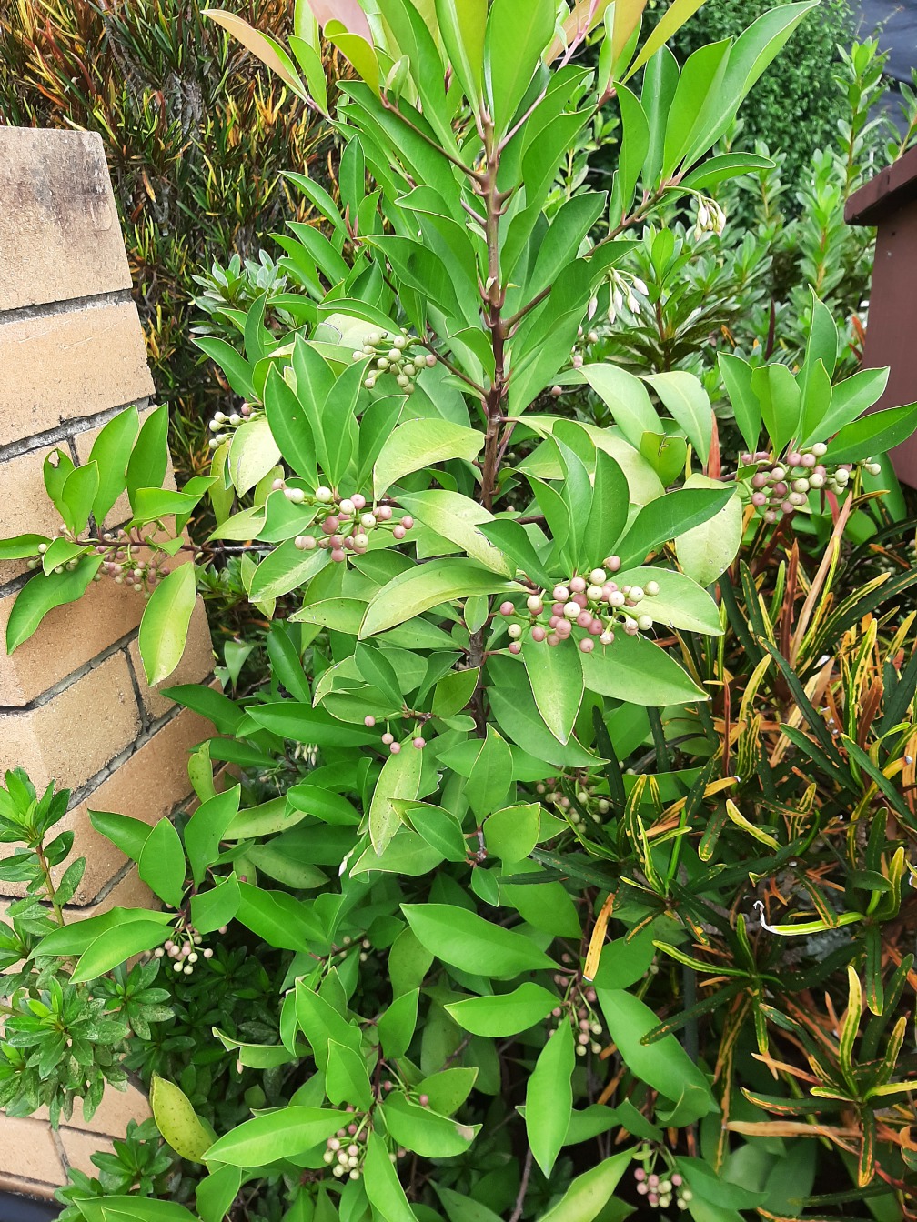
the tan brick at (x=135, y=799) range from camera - 63.0 cm
